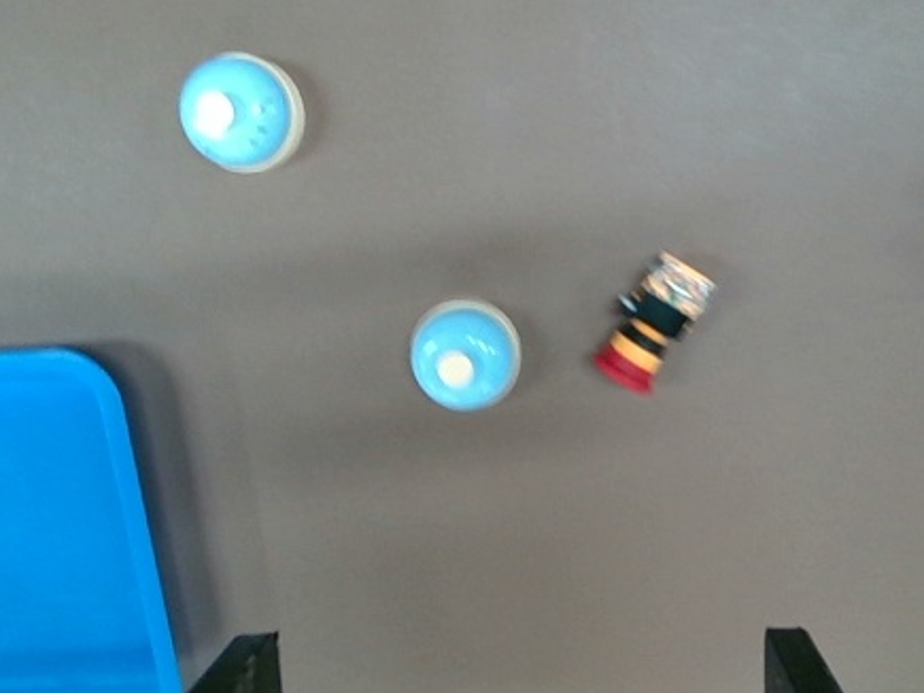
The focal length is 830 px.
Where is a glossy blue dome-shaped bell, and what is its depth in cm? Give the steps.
Location: (238, 103)
Edges: (181, 112), (302, 112)
Apparent size = 302 - 181 = 121 px
Real size ~ 6.1 cm
Depth = focal length * real size / apparent size = 830 * 6.1 / 121 = 41.8 cm
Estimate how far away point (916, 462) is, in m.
0.494
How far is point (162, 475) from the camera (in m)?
0.521
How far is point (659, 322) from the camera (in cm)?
45.6
